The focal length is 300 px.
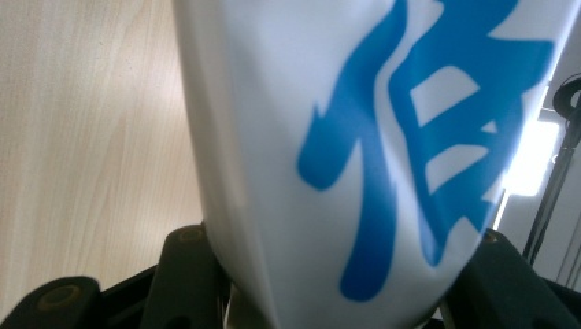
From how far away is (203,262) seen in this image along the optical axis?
0.227 feet

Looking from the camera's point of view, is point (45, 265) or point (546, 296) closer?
point (546, 296)

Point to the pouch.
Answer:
(356, 151)

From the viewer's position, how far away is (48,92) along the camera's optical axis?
13.7 centimetres

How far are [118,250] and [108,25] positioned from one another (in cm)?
16.1

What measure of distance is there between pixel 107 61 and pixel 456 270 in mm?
194

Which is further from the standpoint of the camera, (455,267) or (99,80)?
(99,80)

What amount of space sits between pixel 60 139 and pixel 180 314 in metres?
0.142

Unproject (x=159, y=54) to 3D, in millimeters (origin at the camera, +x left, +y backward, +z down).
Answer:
(96, -219, -81)

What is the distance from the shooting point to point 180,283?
6.3cm

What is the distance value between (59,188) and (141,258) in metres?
0.137

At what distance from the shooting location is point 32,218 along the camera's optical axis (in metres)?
0.146

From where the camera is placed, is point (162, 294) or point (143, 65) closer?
point (162, 294)

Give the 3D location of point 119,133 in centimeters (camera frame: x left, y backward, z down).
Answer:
(11.3, -19.7, -2.0)

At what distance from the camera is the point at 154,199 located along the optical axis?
26.8 centimetres

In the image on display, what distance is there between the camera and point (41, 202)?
0.487ft

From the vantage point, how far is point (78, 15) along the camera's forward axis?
0.470ft

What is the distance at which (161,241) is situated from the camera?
0.998 ft
